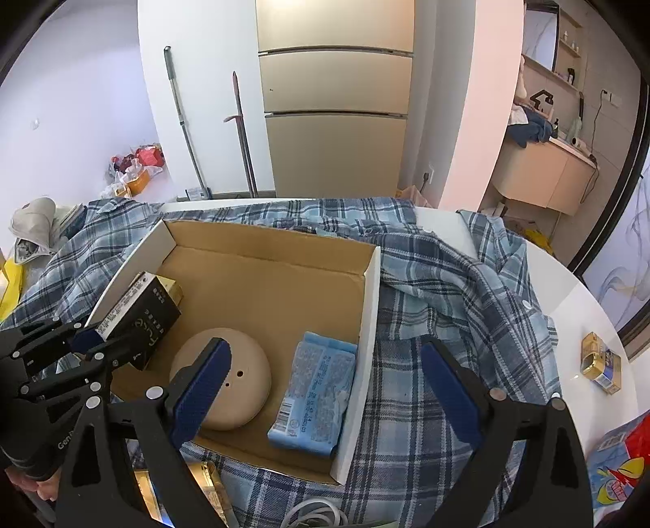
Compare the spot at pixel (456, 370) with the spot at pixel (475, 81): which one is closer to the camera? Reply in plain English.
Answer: Looks like the spot at pixel (456, 370).
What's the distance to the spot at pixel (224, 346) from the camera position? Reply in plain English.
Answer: About 10.3 cm.
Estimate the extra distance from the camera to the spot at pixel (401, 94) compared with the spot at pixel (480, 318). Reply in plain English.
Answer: The spot at pixel (401, 94) is 50.7 cm farther back.
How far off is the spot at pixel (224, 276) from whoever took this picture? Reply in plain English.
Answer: Looks like 23.7 cm.
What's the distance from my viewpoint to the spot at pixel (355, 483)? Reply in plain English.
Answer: It's about 12.2 cm away.
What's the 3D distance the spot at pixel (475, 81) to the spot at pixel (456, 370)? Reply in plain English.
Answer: Around 109.4 cm, point to point.
